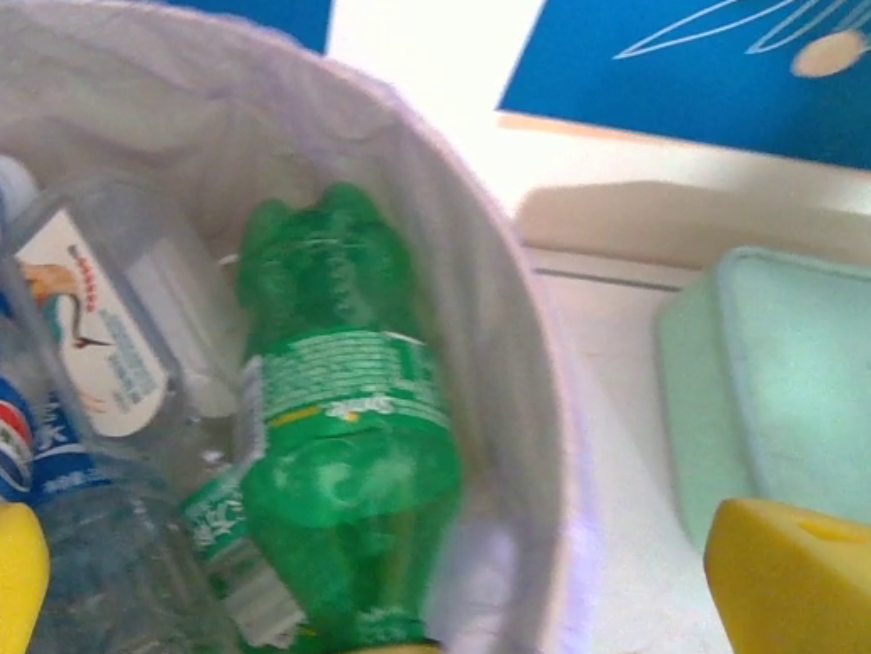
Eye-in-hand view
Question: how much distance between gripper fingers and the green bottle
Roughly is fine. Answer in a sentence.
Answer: Distance from the claw tips to the green bottle is estimated at 3 in.

